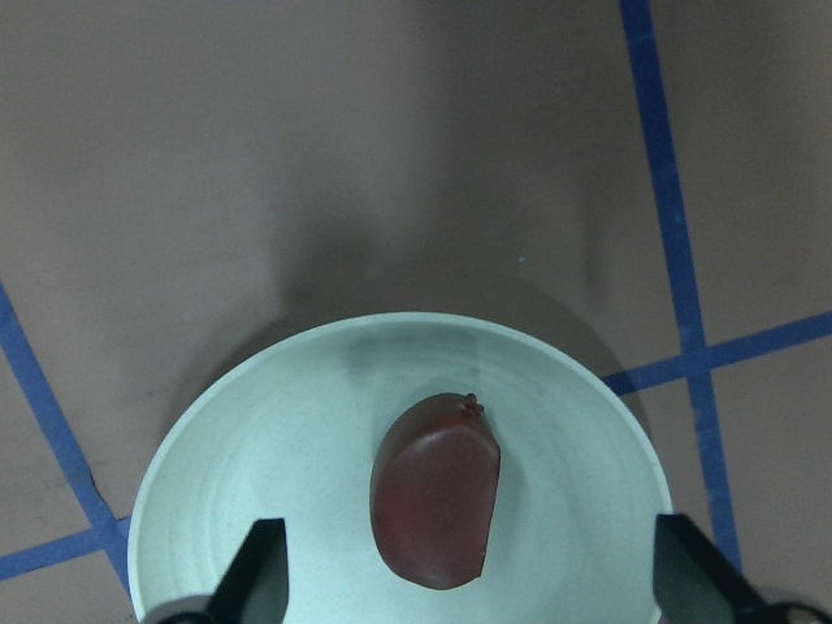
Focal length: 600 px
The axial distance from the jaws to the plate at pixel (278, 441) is 6.8cm.
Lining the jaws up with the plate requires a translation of 6.6cm to the left and 0.2cm up.
